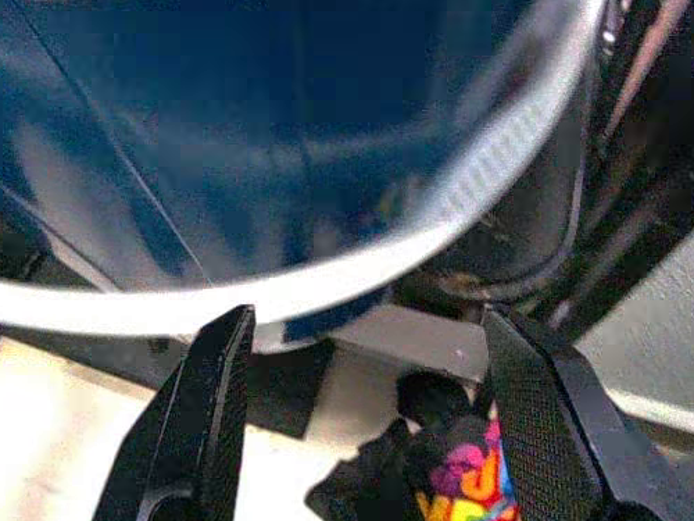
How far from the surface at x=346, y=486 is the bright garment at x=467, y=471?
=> 15.0 centimetres.
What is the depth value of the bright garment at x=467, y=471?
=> 61.0 centimetres.
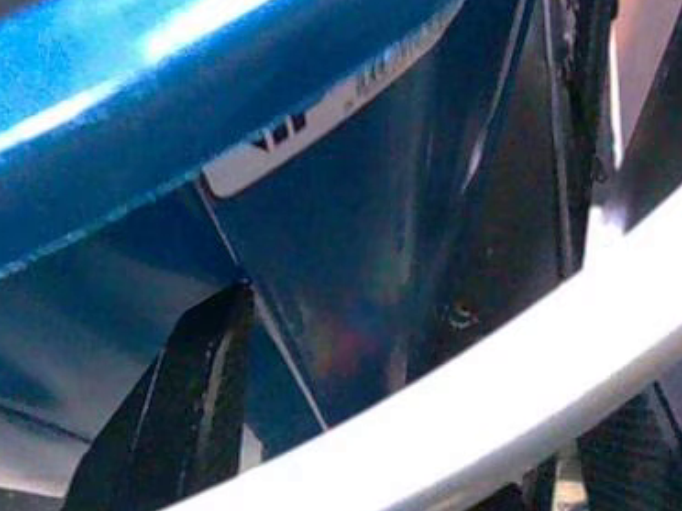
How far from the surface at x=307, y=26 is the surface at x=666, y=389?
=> 5.6 centimetres.
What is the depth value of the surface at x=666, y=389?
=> 8.2 centimetres.
